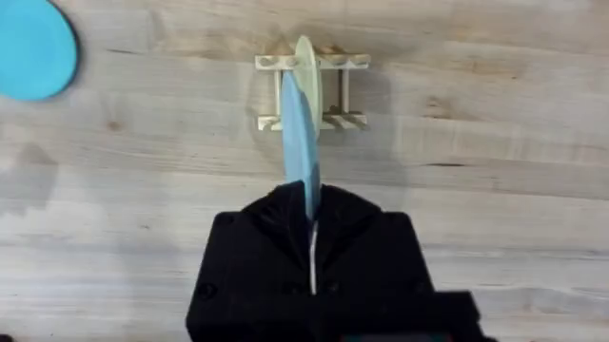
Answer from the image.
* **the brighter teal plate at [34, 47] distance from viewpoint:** 37.3 centimeters
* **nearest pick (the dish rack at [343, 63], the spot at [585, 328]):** The dish rack at [343, 63]
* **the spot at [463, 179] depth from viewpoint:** 45.0 centimeters
